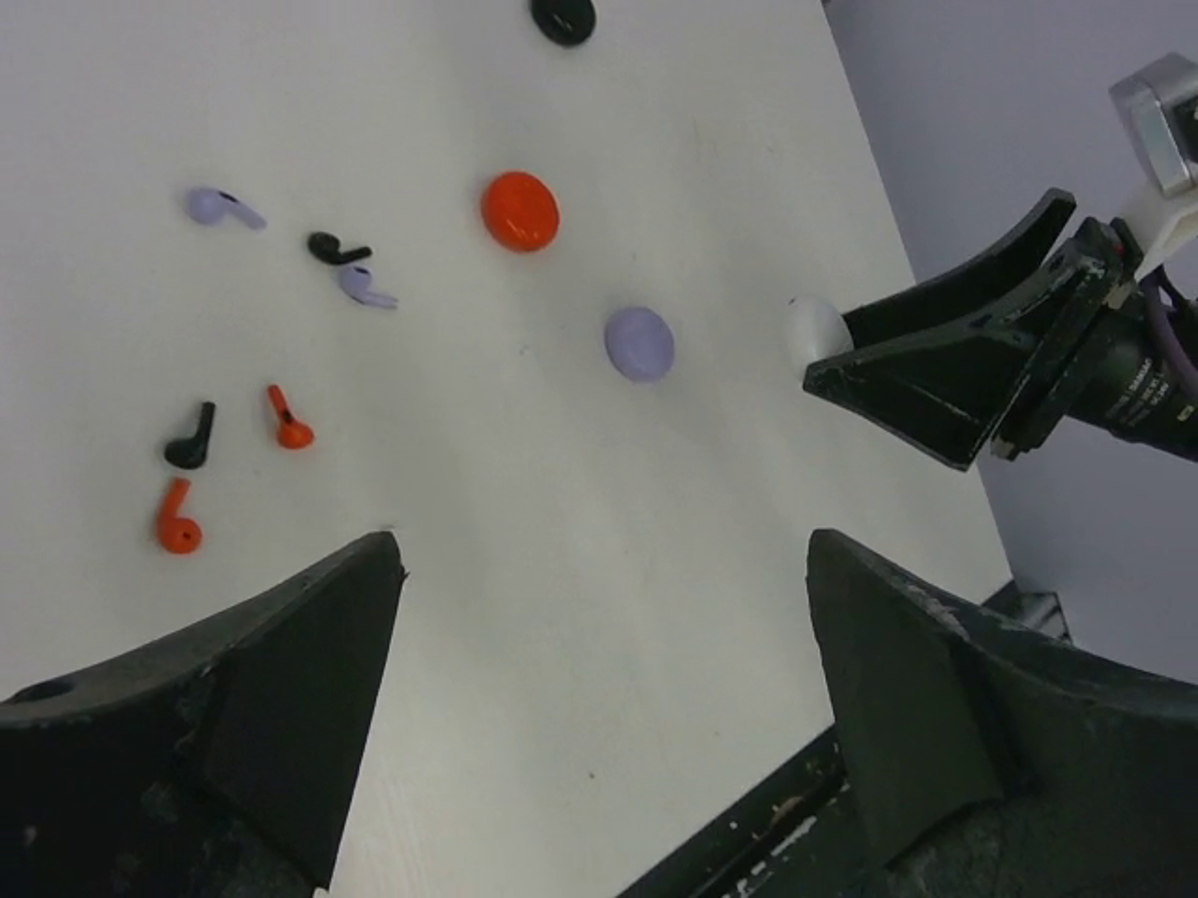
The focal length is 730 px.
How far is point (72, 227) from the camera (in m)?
0.307
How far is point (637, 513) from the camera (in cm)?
46.2
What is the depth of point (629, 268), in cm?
50.6
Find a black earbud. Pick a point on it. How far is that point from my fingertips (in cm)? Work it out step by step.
Where the fingertips would meet: at (598, 542), depth ≈ 14.9 cm
Black earbud: at (184, 453), depth ≈ 30.8 cm
Ahead = object depth - fingertip depth = 30.8 - 14.9 = 15.9 cm
Right of the fingertips ≈ -17.8 cm
Down from the fingertips ≈ -1.7 cm
Straight-line distance = √(ahead² + right² + down²) = √(15.9² + (-17.8)² + (-1.7)²) = 23.9 cm
